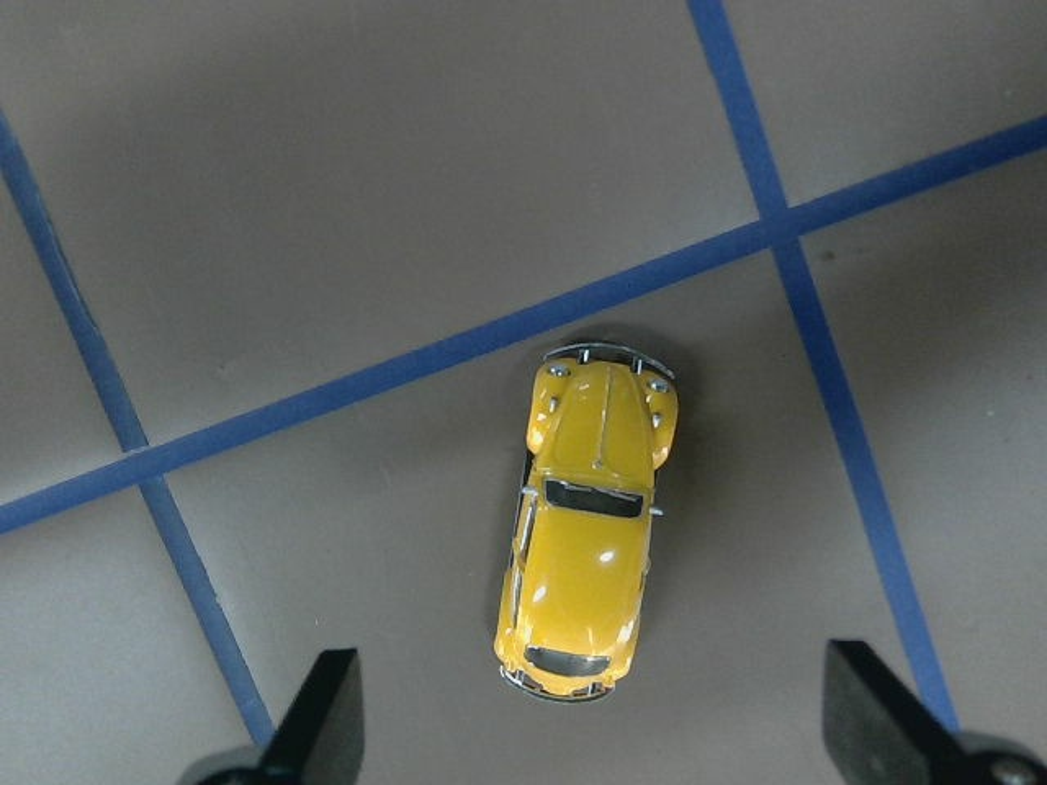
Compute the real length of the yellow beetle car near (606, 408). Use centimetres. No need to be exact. Approx. 11 centimetres.
